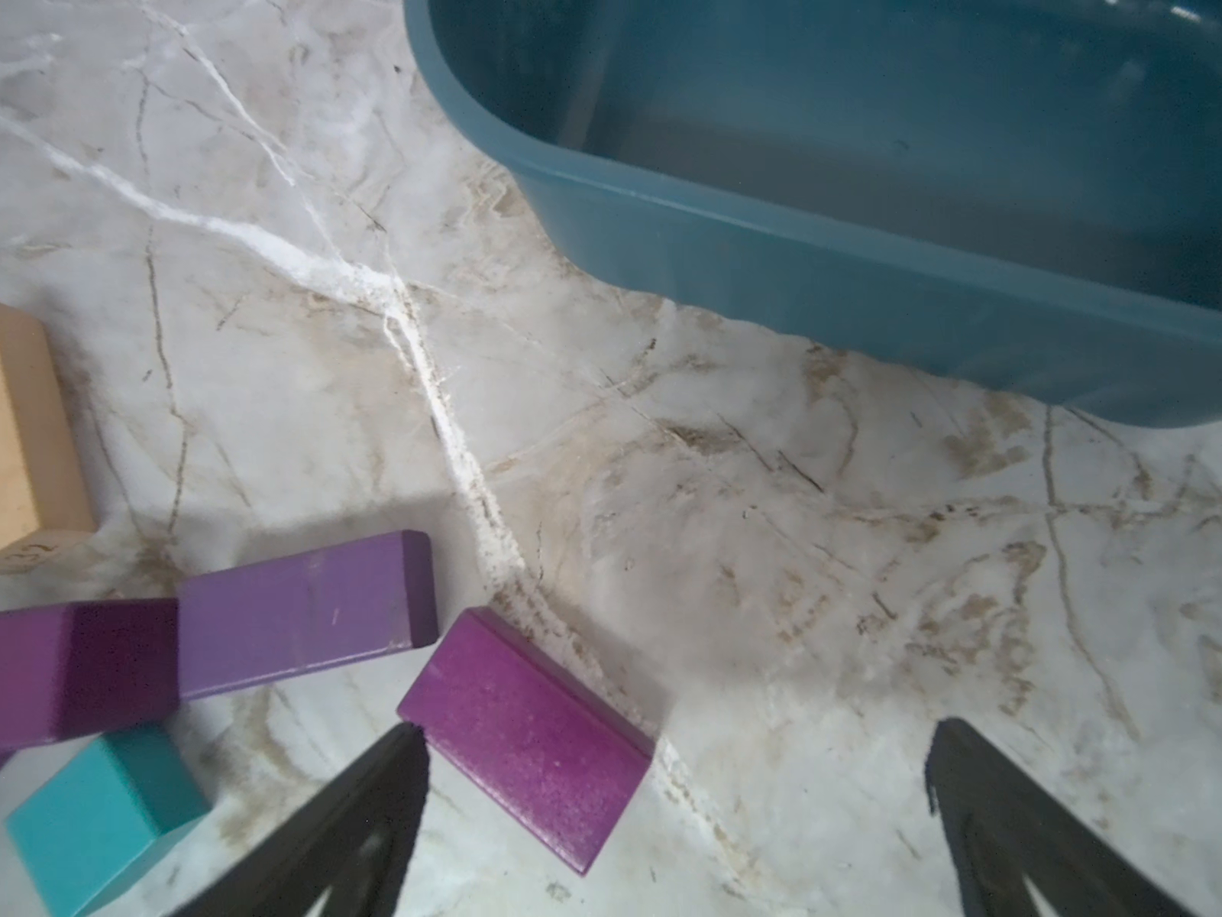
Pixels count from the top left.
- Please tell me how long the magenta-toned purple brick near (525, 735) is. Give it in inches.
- Around 2.4 in.
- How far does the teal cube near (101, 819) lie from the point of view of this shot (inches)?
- Around 5.0 in.
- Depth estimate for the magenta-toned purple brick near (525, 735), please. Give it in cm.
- Around 12.9 cm.
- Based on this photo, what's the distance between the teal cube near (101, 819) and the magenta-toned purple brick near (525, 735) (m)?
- Around 0.106 m.
